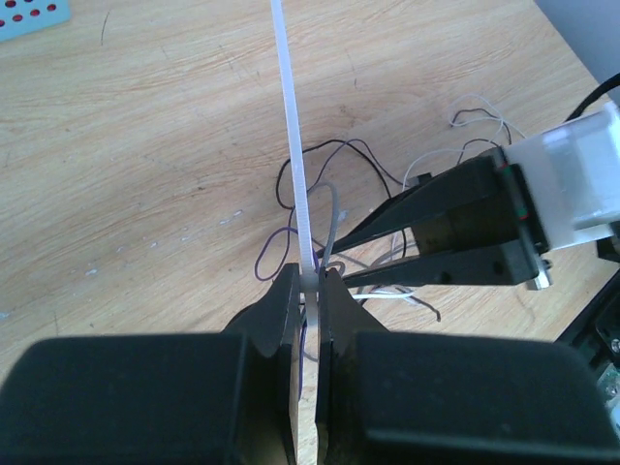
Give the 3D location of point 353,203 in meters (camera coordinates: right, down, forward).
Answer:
(0.045, -0.031, 0.401)

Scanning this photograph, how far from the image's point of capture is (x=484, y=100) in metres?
0.509

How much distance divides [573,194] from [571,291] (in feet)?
1.109

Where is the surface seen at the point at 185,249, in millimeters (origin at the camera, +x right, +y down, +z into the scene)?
(-110, 14, 335)

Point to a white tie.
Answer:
[292,127]

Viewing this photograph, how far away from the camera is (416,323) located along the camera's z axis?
380mm

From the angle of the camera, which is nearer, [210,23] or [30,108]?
[30,108]

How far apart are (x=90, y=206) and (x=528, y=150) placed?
327 millimetres

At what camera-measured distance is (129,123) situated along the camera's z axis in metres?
0.353

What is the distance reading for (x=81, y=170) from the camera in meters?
0.328

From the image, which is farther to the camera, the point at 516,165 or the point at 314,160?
the point at 314,160

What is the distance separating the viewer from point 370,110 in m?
0.445

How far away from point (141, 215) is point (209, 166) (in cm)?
7.8

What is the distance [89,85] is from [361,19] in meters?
0.334

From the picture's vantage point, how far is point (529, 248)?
0.636 ft

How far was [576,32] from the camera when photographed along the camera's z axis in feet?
2.140

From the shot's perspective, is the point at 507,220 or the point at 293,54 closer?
the point at 507,220

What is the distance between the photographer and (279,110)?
40.7 centimetres
